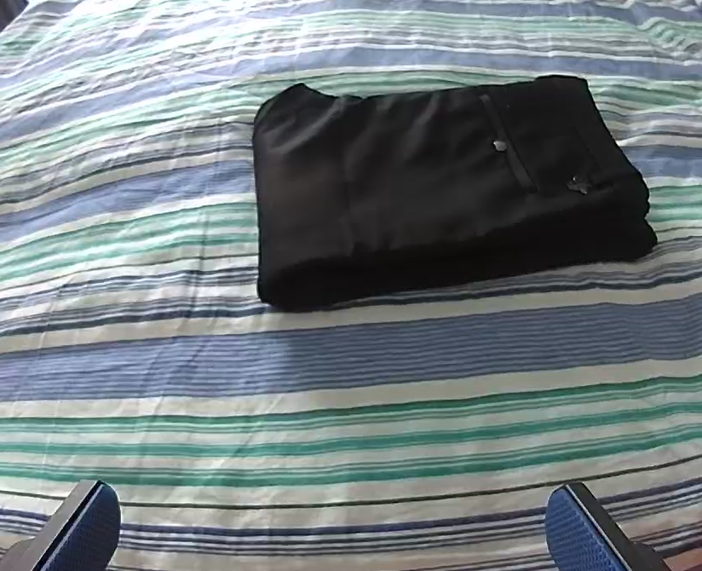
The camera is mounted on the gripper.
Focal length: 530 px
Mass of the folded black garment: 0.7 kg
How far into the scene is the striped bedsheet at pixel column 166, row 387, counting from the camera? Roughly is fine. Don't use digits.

Thirty-four centimetres

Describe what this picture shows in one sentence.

A folded black garment, which looks like a pair of pants, lies on a striped blue, green and white sheet, with the two fingers of a gripper at the bottom corners.

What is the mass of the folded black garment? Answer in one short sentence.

The folded black garment has a mass of 0.7 kg.

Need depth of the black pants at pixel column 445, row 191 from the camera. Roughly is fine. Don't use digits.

Forty centimetres

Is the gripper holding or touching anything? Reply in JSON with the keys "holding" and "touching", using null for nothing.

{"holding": null, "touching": null}

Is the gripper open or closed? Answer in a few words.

It is open.

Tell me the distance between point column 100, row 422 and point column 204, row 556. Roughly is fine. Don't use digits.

Thirteen centimetres

